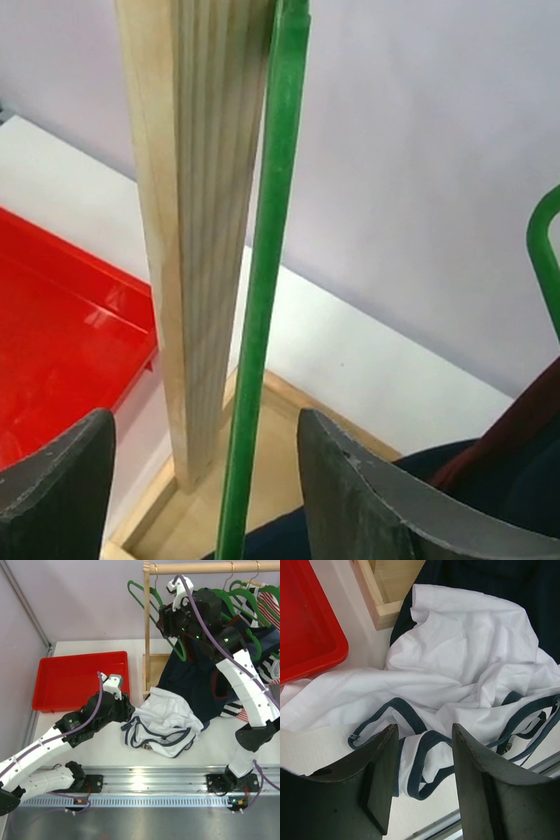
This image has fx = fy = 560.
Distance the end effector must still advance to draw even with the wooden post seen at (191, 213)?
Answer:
6.4 centimeters
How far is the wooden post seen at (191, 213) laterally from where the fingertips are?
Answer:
0.5 centimeters to the left
